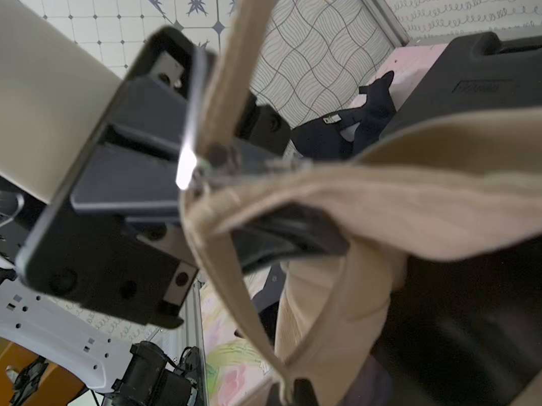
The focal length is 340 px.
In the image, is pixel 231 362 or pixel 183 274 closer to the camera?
pixel 183 274

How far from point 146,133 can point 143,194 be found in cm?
2.0

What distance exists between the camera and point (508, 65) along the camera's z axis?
370 mm

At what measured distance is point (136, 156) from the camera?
101mm

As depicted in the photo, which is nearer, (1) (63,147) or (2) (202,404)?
(1) (63,147)

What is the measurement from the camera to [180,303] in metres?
0.148

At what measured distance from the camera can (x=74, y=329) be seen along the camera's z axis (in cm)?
46.5

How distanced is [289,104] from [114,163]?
714 millimetres

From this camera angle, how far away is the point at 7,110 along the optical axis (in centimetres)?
10.5

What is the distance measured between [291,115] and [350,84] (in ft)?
0.524

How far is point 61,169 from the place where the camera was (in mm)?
122

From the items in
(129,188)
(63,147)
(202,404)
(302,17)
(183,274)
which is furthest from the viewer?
(302,17)

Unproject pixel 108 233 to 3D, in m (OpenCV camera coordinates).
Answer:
(-0.053, 0.009, 0.114)

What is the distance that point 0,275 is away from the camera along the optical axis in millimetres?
408

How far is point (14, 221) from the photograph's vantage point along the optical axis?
0.683 ft

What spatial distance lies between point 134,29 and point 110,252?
0.668 meters

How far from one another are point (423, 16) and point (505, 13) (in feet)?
0.605

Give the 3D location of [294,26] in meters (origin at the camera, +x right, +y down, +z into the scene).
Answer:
(0.053, -0.355, 0.734)

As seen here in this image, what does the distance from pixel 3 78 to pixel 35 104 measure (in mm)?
10

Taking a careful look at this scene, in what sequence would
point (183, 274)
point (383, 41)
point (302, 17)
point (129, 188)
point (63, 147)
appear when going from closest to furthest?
point (129, 188) < point (63, 147) < point (183, 274) < point (302, 17) < point (383, 41)

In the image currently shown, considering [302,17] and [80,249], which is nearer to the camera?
[80,249]

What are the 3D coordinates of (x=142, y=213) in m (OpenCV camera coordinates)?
(-0.035, 0.003, 0.094)

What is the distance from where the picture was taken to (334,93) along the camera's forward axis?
801 millimetres
